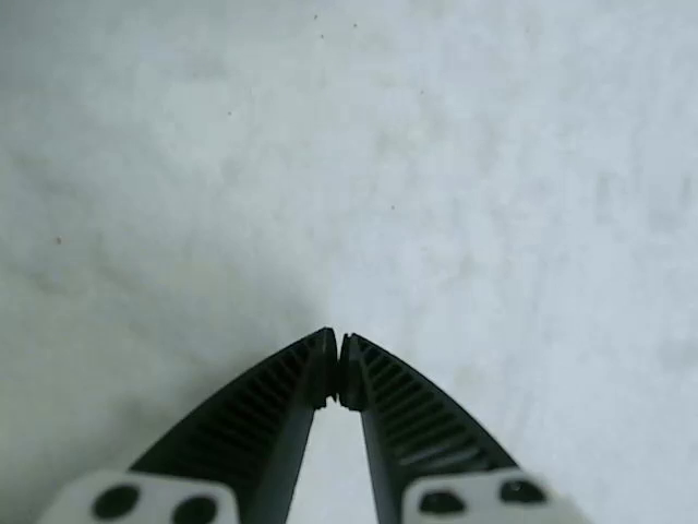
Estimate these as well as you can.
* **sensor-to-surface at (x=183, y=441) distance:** 9 centimetres
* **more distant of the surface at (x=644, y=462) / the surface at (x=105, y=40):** the surface at (x=644, y=462)
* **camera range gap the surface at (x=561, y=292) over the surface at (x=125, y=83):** 3 centimetres
